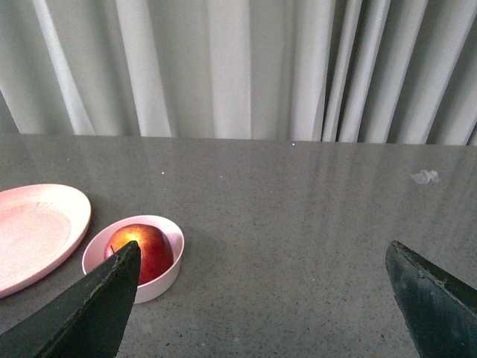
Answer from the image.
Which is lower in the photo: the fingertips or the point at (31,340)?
The point at (31,340) is lower in the photo.
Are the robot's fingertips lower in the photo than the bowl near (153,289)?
No.
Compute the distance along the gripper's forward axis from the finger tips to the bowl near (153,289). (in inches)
Estimated 6.2 in.
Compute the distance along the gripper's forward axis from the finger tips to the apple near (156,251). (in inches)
Estimated 7.2 in.
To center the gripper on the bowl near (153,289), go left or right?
Hmm, left.
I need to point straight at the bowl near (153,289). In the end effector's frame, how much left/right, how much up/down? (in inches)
Aligning the claw with the bowl near (153,289) in the gripper's own frame takes 4.2 in to the left and 8.1 in down.
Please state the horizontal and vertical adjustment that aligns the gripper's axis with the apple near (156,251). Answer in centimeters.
Go 10.4 cm to the left and 17.3 cm down.
